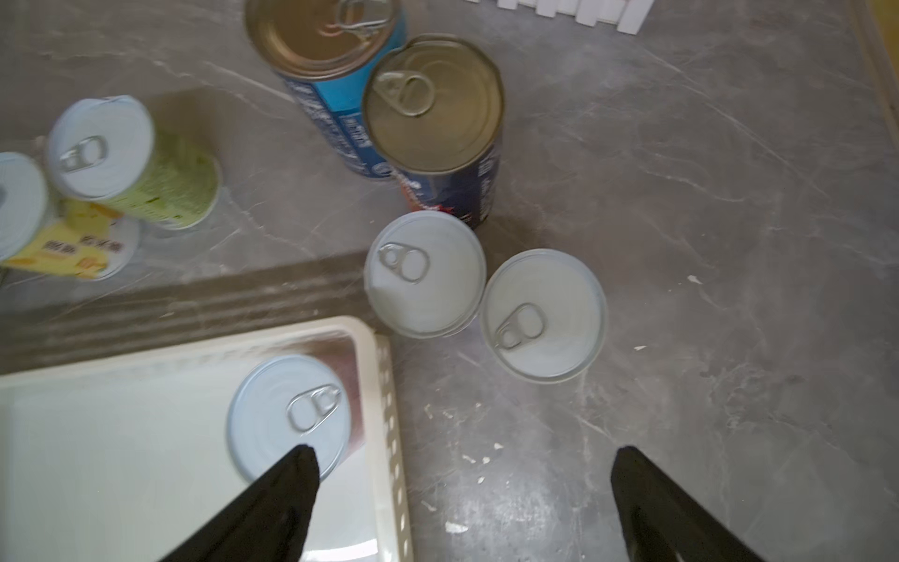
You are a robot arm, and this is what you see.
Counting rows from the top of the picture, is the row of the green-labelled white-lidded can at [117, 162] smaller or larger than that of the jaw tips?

smaller

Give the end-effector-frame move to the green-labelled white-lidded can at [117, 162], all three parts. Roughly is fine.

24 centimeters left, 6 centimeters up and 17 centimeters forward

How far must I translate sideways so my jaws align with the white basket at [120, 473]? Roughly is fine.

27 centimeters left

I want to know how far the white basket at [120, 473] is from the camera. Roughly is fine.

roughly 25 centimeters

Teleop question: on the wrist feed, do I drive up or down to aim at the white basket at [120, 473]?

down

